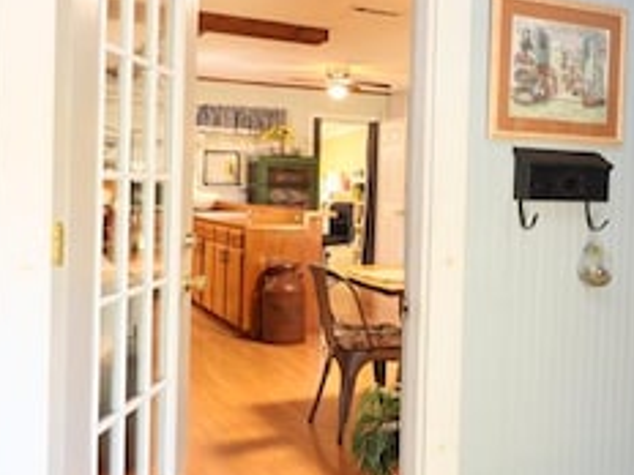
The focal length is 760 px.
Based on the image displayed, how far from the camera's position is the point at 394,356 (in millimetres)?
3896

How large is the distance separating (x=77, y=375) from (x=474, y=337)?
1020 mm

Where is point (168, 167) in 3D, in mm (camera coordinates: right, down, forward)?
(-451, -230, 2567)

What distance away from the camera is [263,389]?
4.99 m

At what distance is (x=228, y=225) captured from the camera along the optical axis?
23.0 ft

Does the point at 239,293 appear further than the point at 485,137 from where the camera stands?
Yes

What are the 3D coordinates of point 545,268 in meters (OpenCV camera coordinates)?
(0.67, 0.09, 2.15)

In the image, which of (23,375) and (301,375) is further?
(301,375)

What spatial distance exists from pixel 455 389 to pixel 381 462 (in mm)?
766

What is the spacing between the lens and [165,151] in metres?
2.56

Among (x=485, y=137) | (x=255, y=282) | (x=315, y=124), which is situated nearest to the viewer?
(x=485, y=137)

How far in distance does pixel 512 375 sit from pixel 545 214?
47 cm

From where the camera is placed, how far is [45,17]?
168 centimetres

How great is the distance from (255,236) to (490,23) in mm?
4591

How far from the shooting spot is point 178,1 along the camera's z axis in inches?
103

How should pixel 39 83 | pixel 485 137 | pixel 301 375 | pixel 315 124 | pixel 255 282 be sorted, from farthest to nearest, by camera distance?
1. pixel 315 124
2. pixel 255 282
3. pixel 301 375
4. pixel 485 137
5. pixel 39 83

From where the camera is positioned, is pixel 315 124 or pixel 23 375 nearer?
pixel 23 375

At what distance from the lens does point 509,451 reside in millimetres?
2157

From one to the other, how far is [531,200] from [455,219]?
0.82 ft

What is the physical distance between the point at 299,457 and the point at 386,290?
91 centimetres

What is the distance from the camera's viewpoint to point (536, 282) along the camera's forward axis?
2142 millimetres

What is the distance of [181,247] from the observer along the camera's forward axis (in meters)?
2.67

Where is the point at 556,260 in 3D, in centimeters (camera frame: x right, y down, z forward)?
(71, 7, 216)
